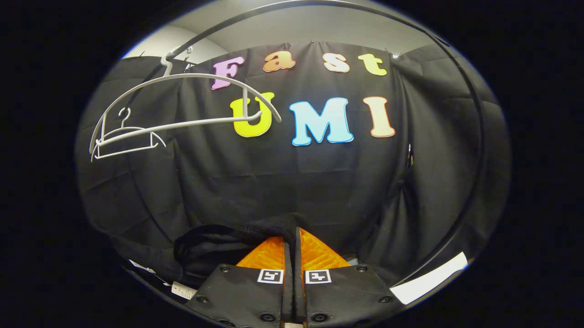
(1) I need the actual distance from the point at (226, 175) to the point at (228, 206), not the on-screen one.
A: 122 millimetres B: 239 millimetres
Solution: B
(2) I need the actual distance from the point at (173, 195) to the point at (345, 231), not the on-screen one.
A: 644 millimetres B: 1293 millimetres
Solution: B
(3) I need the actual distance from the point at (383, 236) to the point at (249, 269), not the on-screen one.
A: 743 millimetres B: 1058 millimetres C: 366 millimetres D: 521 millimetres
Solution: B
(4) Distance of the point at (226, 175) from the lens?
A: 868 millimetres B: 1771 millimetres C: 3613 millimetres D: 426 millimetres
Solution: A
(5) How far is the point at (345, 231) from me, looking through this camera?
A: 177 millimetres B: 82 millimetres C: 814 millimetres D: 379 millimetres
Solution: C
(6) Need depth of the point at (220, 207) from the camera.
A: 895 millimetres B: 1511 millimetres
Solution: A
